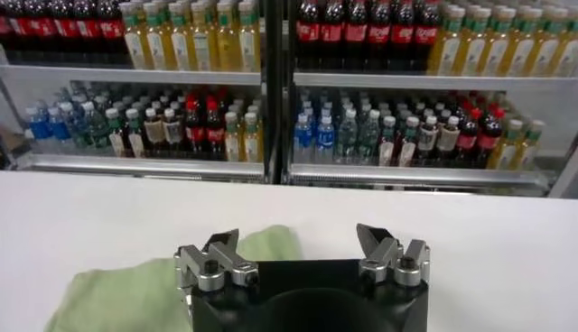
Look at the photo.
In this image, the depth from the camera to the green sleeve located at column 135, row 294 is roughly 20.7 cm.
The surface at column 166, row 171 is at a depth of 108.5 cm.
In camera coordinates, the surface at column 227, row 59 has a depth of 96.5 cm.
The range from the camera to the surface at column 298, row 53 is 93.4 cm.
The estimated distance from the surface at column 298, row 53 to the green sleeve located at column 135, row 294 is 86.5 cm.
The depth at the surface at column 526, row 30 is 87.7 cm.
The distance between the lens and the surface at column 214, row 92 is 114.8 cm.
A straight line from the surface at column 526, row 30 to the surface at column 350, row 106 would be 55.0 cm long.
